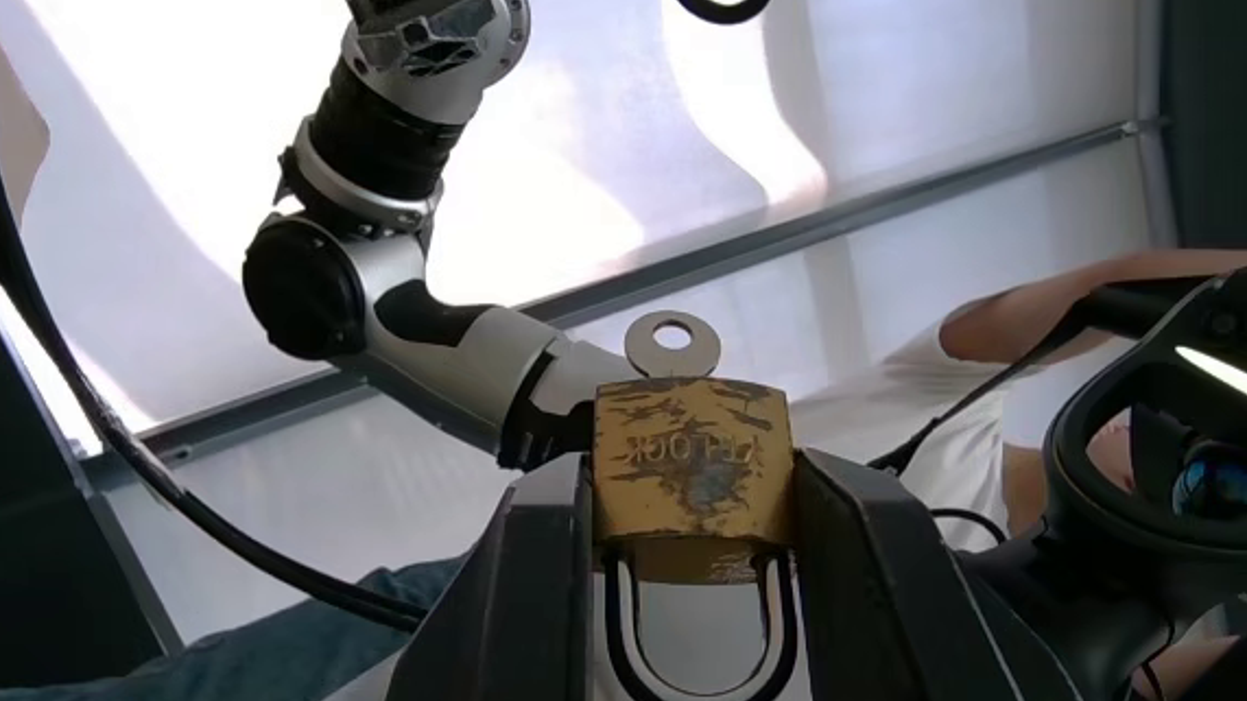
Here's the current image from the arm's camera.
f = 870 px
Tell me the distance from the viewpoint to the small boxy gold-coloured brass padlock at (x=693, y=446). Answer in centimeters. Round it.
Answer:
Approximately 10 cm.
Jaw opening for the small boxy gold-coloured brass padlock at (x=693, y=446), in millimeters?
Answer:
Approximately 24 mm.
